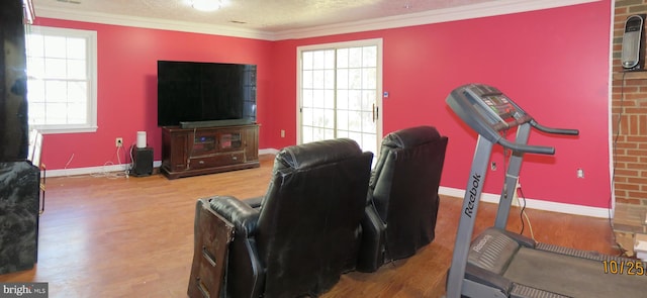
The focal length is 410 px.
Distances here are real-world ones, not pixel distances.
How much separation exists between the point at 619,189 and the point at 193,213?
418cm

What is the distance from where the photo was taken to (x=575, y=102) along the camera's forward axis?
4.32 m

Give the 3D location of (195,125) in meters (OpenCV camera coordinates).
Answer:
(-1.92, -0.35, 6.19)

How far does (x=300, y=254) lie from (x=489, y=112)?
4.24ft

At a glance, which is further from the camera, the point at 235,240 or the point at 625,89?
the point at 625,89

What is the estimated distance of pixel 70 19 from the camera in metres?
5.57

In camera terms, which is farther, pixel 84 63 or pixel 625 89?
pixel 84 63

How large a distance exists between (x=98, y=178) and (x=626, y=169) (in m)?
6.29

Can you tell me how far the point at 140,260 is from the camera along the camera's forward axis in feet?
10.2

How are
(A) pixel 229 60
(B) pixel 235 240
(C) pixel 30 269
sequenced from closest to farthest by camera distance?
(B) pixel 235 240
(C) pixel 30 269
(A) pixel 229 60

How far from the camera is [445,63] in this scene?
206 inches

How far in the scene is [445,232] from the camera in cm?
381

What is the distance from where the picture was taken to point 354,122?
6.51 meters

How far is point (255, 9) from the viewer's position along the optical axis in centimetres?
534

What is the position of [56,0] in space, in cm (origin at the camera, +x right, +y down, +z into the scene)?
(-321, -179, 495)

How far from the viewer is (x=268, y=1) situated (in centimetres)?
482

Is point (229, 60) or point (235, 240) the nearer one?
point (235, 240)

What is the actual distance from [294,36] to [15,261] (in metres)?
5.46

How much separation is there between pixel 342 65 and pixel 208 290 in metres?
4.89

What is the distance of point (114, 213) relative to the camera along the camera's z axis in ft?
13.9

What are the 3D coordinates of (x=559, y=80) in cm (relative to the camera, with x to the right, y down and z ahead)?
(252, -73, 440)

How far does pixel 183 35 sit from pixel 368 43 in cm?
295

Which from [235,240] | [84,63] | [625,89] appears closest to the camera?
[235,240]
